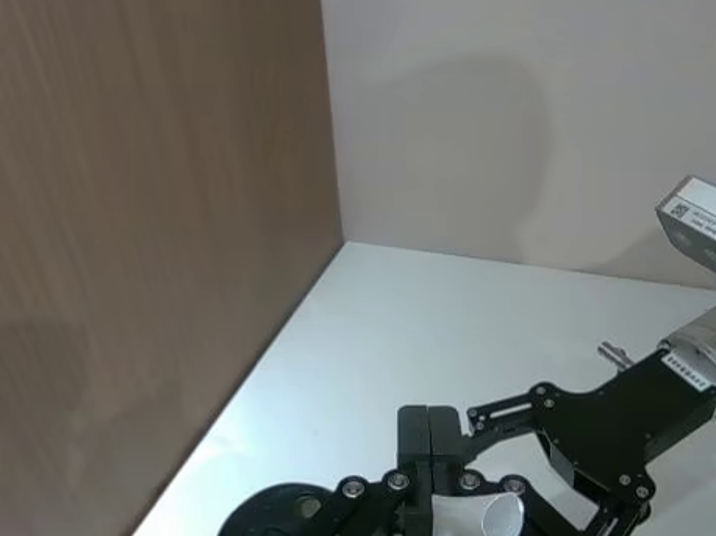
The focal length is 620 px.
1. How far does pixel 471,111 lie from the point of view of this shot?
70.4 centimetres
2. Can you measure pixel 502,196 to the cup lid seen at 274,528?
51.2 centimetres
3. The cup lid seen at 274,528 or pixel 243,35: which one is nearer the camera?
the cup lid seen at 274,528
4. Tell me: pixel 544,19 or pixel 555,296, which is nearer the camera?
pixel 544,19
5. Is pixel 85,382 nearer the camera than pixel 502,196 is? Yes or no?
yes
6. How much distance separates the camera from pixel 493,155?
72.6 centimetres
